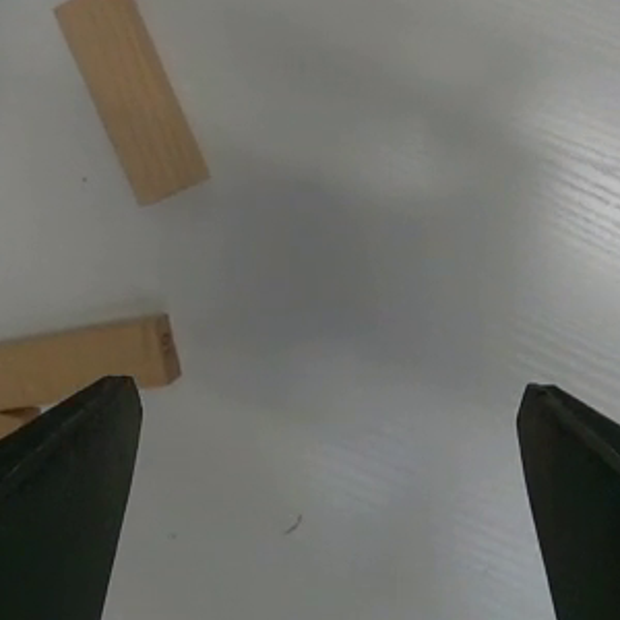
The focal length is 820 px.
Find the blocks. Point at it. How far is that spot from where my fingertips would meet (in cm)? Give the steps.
Where the fingertips would meet: at (322, 403), depth ≈ 14.9 cm
Blocks: at (131, 89), depth ≈ 28.2 cm
Forward = object depth - fingertip depth = 28.2 - 14.9 = 13.3 cm
Right of the fingertips ≈ -6.9 cm
Down from the fingertips ≈ -8.9 cm
Distance = √(forward² + right² + down²) = √(13.3² + (-6.9)² + (-8.9)²) = 17.4 cm
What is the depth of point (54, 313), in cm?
31.6
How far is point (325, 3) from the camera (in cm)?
27.8
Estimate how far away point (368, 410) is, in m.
0.302
